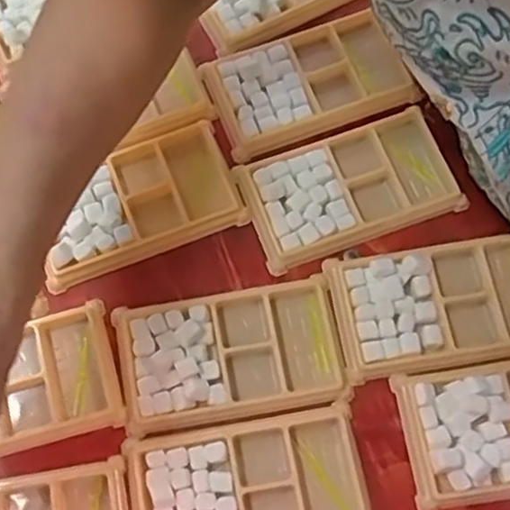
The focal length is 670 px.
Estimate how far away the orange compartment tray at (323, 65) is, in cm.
47.1
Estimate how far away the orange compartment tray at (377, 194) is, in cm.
45.0
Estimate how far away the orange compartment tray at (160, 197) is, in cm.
44.7
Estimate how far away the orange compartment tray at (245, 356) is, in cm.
41.5
